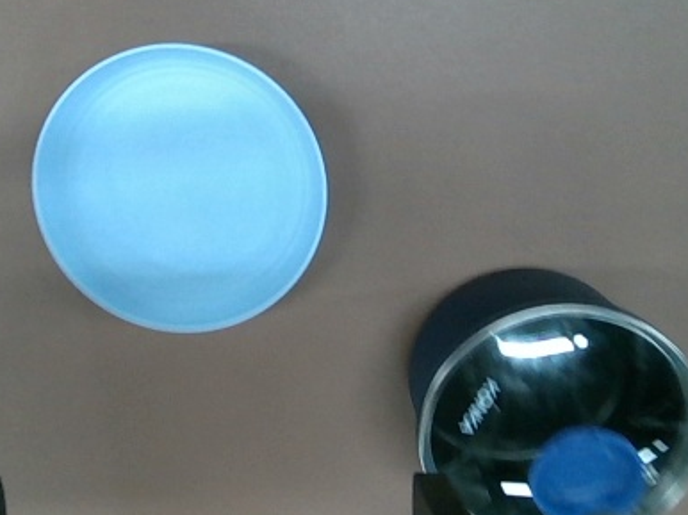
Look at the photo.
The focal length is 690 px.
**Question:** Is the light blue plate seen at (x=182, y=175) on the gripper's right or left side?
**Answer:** Left.

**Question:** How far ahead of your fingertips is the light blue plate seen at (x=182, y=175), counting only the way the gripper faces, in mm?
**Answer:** Approx. 330mm.

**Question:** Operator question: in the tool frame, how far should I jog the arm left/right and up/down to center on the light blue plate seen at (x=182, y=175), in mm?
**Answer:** Left 37mm and up 65mm.

